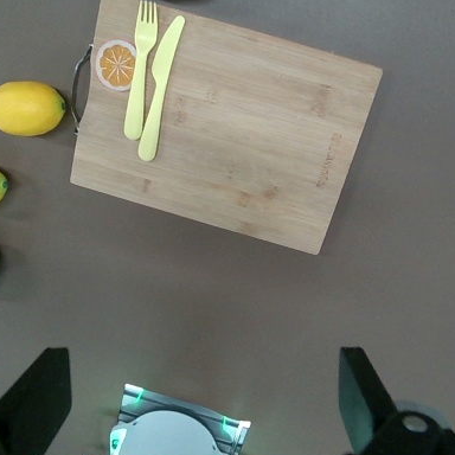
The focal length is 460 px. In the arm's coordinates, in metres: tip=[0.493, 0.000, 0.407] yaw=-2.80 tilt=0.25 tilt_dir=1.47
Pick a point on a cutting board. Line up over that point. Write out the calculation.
Cutting board: pixel (267, 113)
Where the gripper would land: (262, 132)
Gap right in the picture ≈ 0.006 m
Gap up in the picture ≈ 0.022 m
Picture right, in the arm's axes = (cos(yaw), sin(yaw)) = (cos(-2.80), sin(-2.80)) = (-0.942, -0.335)
Picture up, in the arm's axes = (-sin(yaw), cos(yaw)) = (0.335, -0.942)
Move = gap right × picture right + gap up × picture up = 0.006 × (-0.942, -0.335) + 0.022 × (0.335, -0.942) = (0.002, -0.023) m
Target = tip + move = (0.493, 0.000) + (0.002, -0.023) = (0.495, -0.023) m
Distance to move = √(0.002² + (-0.023)²) = 0.023 m
Lined up to begin with (within 0.02 m)? 0.023 ≥ 0.02, so no
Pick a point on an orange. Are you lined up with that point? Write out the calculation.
Orange: pixel (116, 55)
Where the gripper would land: (262, 132)
Gap right in the picture ≈ -0.167 m
Gap up in the picture ≈ 0.091 m
Picture right, in the arm's axes = (cos(yaw), sin(yaw)) = (cos(-2.80), sin(-2.80)) = (-0.942, -0.335)
Picture up, in the arm's axes = (-sin(yaw), cos(yaw)) = (0.335, -0.942)
Move = gap right × picture right + gap up × picture up = -0.167 × (-0.942, -0.335) + 0.091 × (0.335, -0.942) = (0.188, -0.030) m
Target = tip + move = (0.493, 0.000) + (0.188, -0.030) = (0.681, -0.030) m
Distance to move = √(0.188² + (-0.030)²) = 0.190 m
Lined up (within 0.02 m)? 0.190 ≥ 0.02, so no
